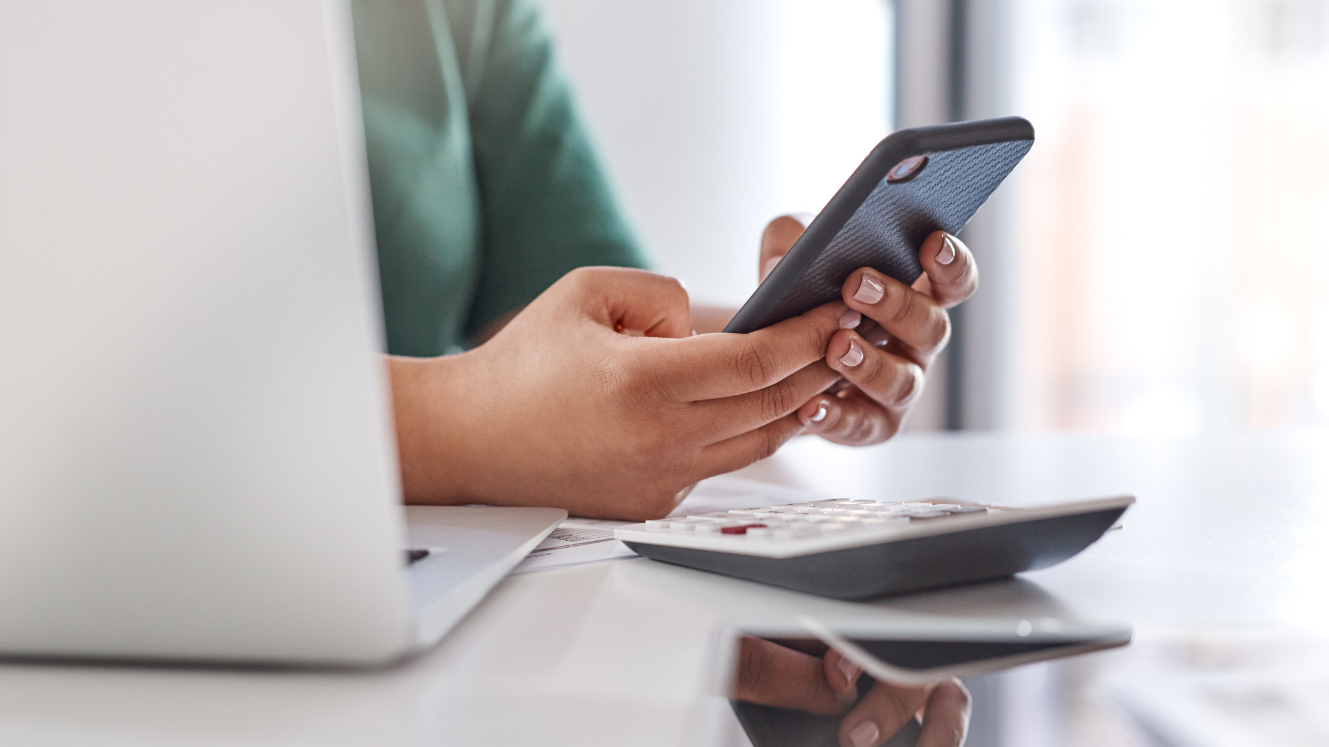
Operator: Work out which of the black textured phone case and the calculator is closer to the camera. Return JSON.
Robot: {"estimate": "calculator"}
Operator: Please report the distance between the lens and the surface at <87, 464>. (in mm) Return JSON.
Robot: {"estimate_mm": 255}
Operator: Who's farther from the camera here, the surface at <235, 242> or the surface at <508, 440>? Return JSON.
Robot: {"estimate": "surface at <508, 440>"}
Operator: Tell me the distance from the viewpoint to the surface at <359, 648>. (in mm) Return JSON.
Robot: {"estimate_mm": 265}
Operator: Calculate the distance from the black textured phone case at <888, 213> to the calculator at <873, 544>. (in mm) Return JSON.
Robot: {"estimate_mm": 147}
